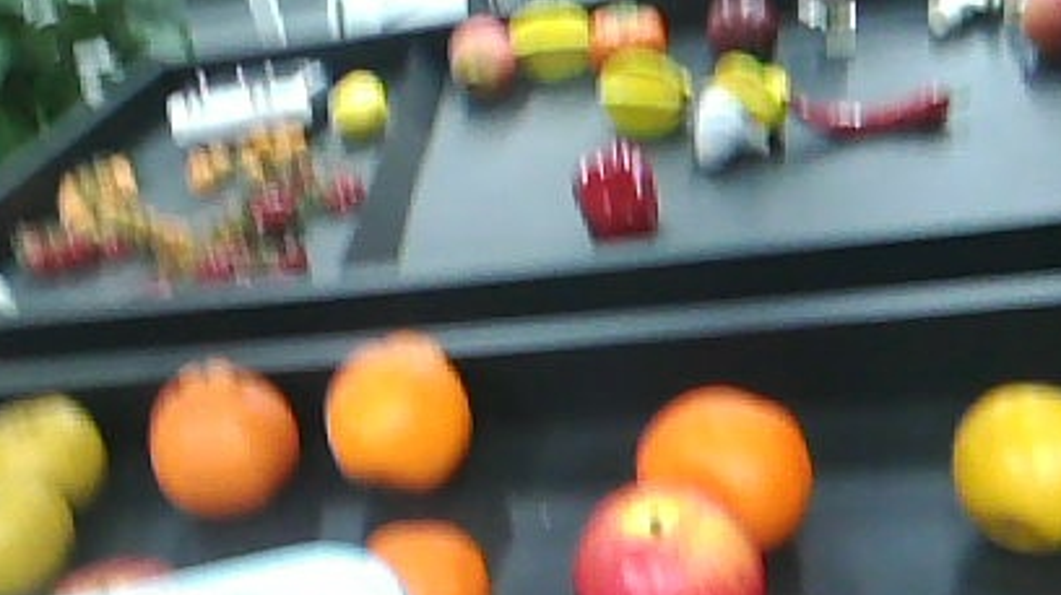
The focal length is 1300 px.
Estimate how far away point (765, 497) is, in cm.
68.7
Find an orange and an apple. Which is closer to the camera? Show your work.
Orange: at (726, 443), depth ≈ 69.2 cm
Apple: at (669, 572), depth ≈ 62.4 cm
Compare the depths: 62.4 < 69.2
Closer: apple
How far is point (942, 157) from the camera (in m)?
1.124
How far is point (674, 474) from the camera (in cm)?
69.7
